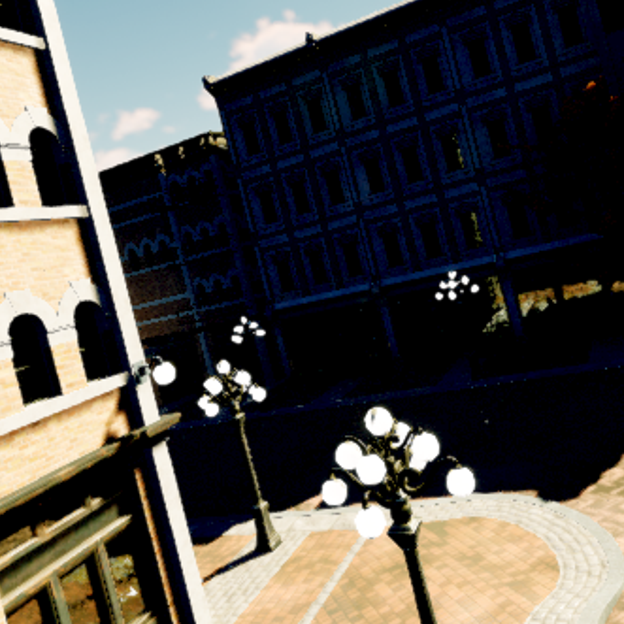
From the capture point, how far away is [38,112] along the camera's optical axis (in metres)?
8.63

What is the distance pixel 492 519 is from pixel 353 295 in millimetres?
14123

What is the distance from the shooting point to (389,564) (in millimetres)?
10338

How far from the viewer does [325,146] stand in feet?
78.2

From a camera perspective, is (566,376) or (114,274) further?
(566,376)

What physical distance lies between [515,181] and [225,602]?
53.6ft

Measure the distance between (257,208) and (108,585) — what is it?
62.6 feet

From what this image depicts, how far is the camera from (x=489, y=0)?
19895mm

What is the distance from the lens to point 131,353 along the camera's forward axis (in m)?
9.26

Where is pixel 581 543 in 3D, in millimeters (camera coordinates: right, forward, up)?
(4216, 9396, -3536)

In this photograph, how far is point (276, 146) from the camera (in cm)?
2497

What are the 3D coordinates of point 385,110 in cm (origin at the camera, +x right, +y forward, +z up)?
(290, 2249, 789)

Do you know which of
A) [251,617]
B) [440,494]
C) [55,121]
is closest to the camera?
[55,121]

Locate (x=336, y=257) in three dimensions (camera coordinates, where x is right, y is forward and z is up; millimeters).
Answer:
(1101, 24625, 2376)

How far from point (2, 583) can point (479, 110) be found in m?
19.4

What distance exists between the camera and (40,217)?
329 inches

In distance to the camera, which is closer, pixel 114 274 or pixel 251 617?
pixel 114 274

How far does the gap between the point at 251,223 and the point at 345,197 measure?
14.7 ft

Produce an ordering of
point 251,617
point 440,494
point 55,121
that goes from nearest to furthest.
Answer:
point 55,121 < point 251,617 < point 440,494

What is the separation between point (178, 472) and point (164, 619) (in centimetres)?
1028

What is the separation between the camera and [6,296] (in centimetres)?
783

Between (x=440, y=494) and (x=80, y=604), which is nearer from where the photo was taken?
(x=80, y=604)

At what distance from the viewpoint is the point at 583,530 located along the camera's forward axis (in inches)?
383
